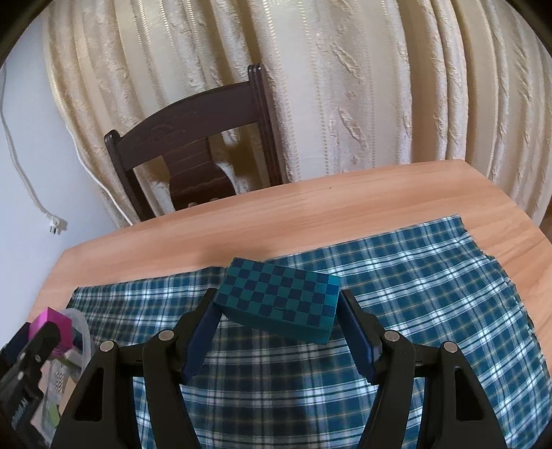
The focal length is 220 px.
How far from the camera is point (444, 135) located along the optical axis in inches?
17.16

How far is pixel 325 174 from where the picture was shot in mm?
472

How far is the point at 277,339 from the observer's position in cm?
16.4

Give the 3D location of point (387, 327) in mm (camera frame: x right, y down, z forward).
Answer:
(91, 83, 146)

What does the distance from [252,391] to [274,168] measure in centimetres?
35.6

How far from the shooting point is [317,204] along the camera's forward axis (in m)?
0.307

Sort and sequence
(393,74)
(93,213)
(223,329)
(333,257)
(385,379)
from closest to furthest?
(385,379)
(223,329)
(333,257)
(393,74)
(93,213)

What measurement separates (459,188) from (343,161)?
1.202 feet

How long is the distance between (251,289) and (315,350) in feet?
0.306

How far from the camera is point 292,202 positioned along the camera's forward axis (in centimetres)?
32.3

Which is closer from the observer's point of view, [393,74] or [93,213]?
[393,74]

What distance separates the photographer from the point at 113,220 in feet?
2.176

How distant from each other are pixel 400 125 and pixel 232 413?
62.4 centimetres

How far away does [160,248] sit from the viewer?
31.1 cm

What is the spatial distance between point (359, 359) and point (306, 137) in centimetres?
42.0

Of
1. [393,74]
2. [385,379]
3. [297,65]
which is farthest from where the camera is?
[393,74]

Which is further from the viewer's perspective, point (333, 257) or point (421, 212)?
point (421, 212)

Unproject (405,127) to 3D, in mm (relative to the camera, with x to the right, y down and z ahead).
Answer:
(327, -252, 445)

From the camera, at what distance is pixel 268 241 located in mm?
267

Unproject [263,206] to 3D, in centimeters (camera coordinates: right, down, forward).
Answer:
(-2.0, -2.8, 33.3)

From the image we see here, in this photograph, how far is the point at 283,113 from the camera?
15.15 inches

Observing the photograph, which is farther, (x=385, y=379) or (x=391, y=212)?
(x=391, y=212)

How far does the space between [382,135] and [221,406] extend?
619 mm
